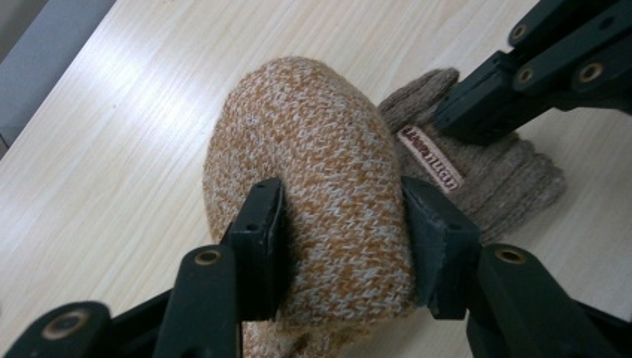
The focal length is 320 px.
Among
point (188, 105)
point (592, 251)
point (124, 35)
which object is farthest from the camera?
point (124, 35)

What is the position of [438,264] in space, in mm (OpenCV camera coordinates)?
(28, 20, 74)

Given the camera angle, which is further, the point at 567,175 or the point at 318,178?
the point at 567,175

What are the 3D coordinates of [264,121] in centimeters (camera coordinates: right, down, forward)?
(-1.9, -2.1, 11.7)

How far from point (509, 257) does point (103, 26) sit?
422 mm

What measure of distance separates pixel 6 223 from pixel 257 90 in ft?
1.11

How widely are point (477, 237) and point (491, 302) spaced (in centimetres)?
1.5

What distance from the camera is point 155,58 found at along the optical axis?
0.30 m

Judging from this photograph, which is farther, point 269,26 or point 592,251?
point 269,26

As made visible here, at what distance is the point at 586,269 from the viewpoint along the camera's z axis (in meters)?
0.15

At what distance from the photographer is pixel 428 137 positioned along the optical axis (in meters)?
0.16

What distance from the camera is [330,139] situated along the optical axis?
9.1 centimetres

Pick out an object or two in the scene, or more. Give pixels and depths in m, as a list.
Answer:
- orange-and-white knitted mitten (313, 134): 0.094 m

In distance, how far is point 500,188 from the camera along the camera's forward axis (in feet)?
0.48

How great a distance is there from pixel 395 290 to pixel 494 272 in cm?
2.5

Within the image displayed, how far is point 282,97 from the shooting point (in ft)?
0.37

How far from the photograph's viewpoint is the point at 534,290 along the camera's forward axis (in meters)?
0.06

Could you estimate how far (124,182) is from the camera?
0.27 meters
